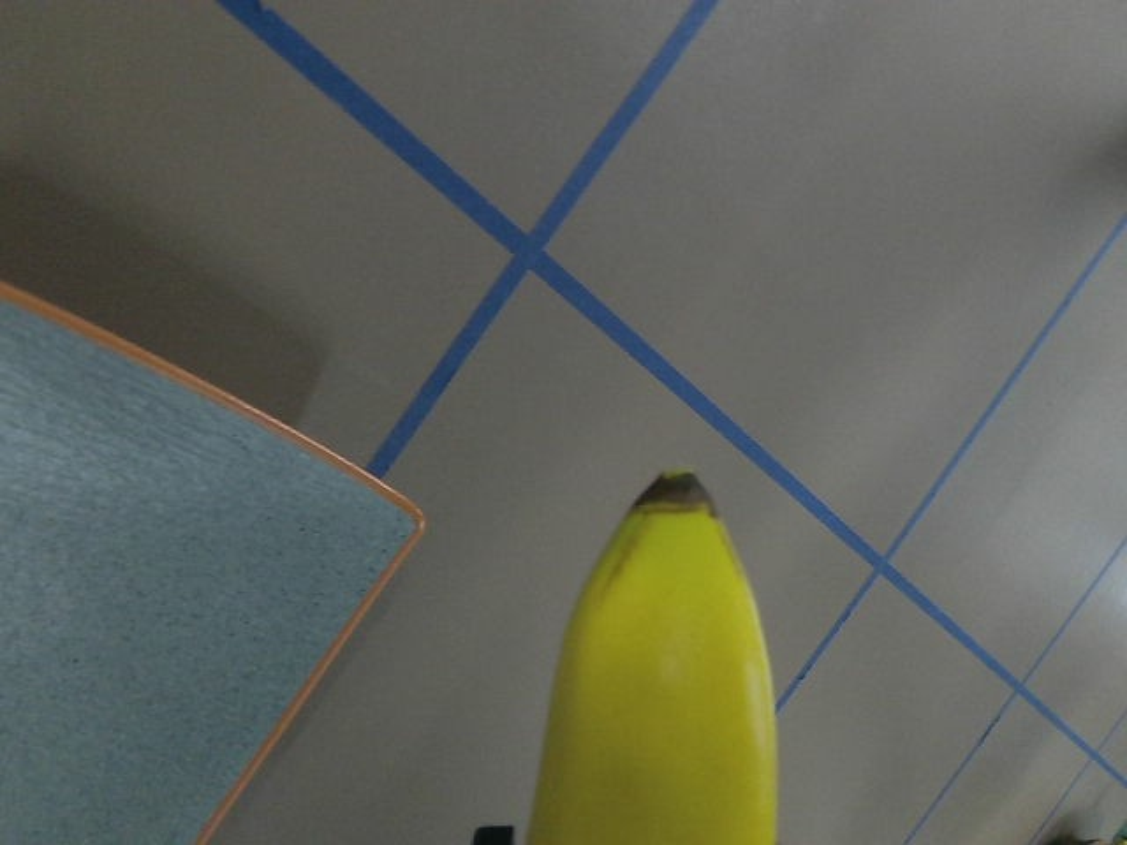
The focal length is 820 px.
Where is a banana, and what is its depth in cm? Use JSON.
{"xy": [659, 740], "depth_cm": 12.8}
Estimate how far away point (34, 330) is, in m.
0.22
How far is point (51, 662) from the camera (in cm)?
26.8
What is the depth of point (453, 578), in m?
0.40
